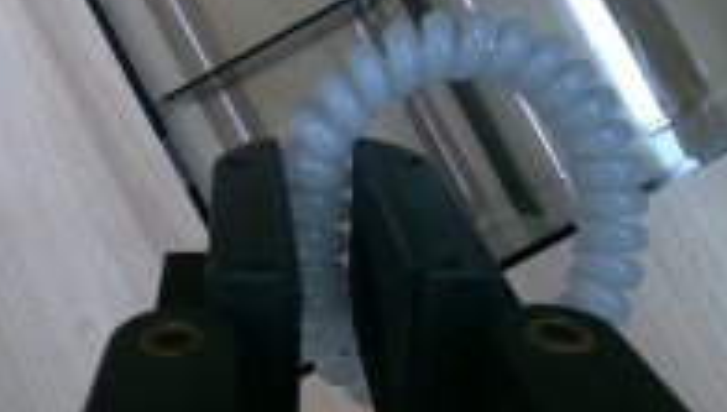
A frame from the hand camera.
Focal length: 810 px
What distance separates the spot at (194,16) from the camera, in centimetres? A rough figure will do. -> The depth of the spot at (194,16) is 19 centimetres.
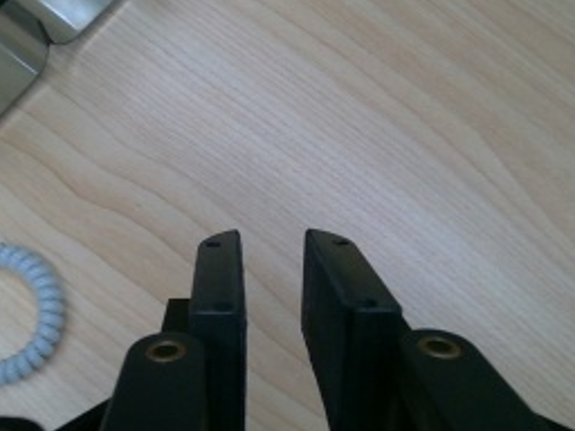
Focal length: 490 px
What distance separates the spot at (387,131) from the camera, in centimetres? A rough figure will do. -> The depth of the spot at (387,131) is 22 centimetres.
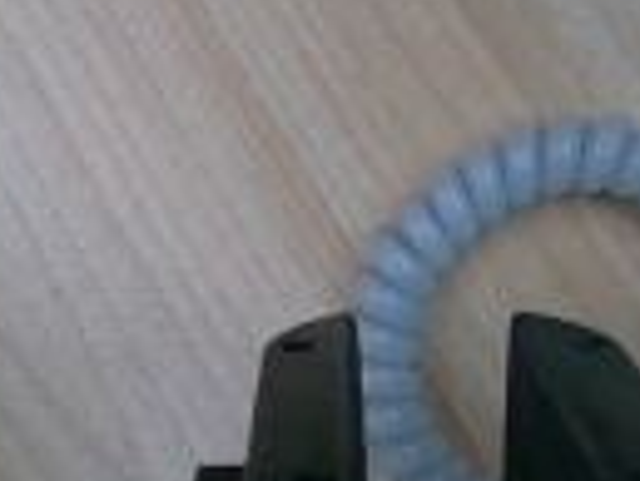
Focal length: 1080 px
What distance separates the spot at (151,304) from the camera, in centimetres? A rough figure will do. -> The depth of the spot at (151,304) is 13 centimetres.
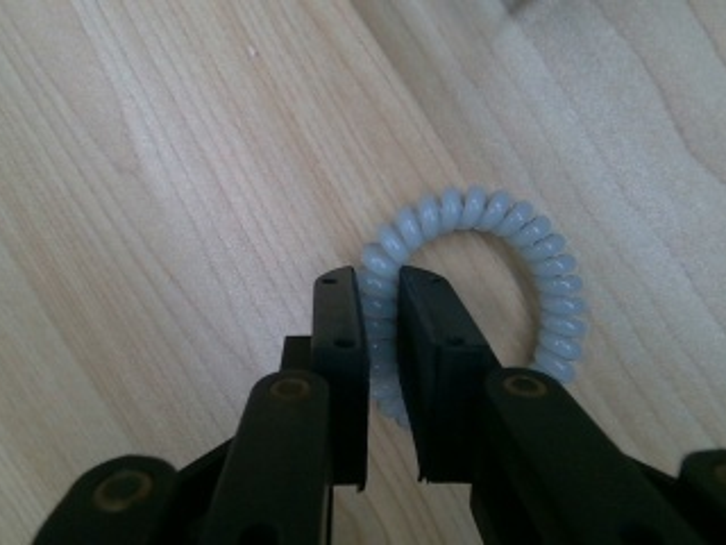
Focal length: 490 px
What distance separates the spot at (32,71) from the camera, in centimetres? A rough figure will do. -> The depth of the spot at (32,71) is 11 centimetres.
